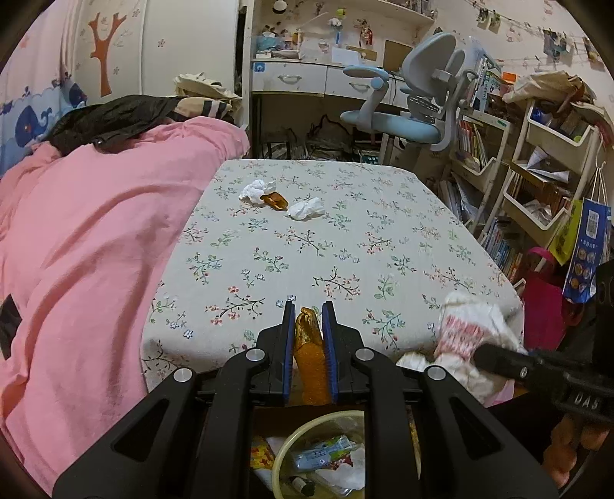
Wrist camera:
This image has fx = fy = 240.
What's the depth of the spot at pixel x=330, y=120 in this frame? 166.9 cm
What's the straight distance from the spot at pixel x=228, y=270 over to the spot at pixel x=330, y=175? 35.2 cm
Under 20 cm from the camera, the spot at pixel x=253, y=205? no
Q: distance between the spot at pixel x=377, y=292 and the spot at pixel x=330, y=120? 177.3 cm
